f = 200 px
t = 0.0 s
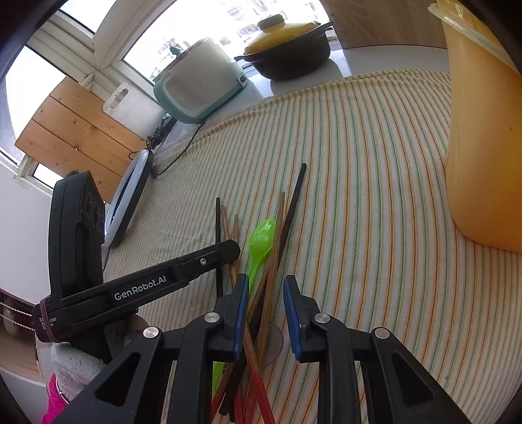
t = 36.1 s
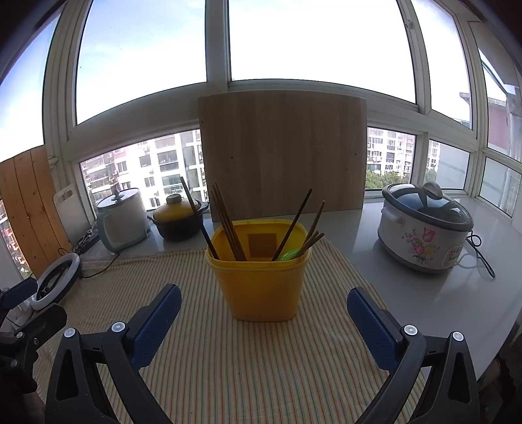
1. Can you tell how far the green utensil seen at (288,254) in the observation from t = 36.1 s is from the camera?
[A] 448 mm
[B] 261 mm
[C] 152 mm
B
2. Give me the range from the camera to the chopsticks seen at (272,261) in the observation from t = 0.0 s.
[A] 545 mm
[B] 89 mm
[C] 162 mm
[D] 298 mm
C
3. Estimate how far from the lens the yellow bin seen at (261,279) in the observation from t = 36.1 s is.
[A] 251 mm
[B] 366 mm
A
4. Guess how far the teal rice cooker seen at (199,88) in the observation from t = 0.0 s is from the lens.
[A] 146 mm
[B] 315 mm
B
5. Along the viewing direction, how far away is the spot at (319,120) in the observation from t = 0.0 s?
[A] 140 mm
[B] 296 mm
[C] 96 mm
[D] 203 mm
D
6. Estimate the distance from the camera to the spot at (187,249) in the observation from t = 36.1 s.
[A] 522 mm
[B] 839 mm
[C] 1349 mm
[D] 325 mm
A
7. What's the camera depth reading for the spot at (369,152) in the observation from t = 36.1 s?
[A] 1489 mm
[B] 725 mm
B
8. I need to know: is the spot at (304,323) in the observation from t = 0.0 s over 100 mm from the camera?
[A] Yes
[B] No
B
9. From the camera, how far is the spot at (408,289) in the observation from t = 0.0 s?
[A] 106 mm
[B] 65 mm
A
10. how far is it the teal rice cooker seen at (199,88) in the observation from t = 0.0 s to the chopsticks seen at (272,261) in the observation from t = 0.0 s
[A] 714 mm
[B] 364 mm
B
